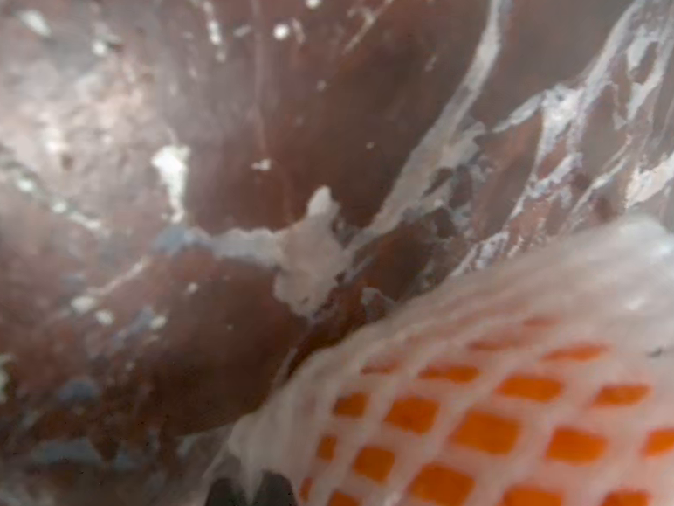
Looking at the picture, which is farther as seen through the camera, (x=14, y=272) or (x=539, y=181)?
(x=539, y=181)

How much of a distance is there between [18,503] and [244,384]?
37 millimetres

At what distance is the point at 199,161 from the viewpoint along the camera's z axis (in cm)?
6.9

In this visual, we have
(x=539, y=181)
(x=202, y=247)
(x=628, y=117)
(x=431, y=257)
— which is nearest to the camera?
(x=202, y=247)

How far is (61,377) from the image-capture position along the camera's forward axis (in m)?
0.069

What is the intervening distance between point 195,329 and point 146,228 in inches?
0.80

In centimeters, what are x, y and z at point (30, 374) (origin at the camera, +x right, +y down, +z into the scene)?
(-3.5, 1.3, 6.5)

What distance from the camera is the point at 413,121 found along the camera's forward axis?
10.1 cm

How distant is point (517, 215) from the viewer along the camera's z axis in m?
0.155

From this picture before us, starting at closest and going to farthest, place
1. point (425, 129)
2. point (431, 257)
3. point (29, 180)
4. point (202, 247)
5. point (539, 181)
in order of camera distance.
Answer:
1. point (29, 180)
2. point (202, 247)
3. point (425, 129)
4. point (431, 257)
5. point (539, 181)

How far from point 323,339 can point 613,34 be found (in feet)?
0.332

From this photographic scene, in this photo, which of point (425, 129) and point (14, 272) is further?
point (425, 129)

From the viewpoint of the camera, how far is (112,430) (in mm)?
80

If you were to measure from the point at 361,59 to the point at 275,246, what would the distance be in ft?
0.094

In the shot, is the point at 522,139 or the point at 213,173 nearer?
the point at 213,173

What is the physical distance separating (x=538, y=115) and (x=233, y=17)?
3.68 inches

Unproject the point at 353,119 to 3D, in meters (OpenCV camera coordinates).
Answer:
(0.002, -0.019, 0.088)

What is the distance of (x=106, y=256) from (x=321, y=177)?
3.5 centimetres

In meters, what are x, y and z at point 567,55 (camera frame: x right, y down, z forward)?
(0.050, -0.041, 0.134)

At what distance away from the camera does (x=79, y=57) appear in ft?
0.170

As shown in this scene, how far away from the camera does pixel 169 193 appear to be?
0.223 ft

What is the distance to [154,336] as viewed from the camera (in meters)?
0.078

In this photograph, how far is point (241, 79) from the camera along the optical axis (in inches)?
2.68
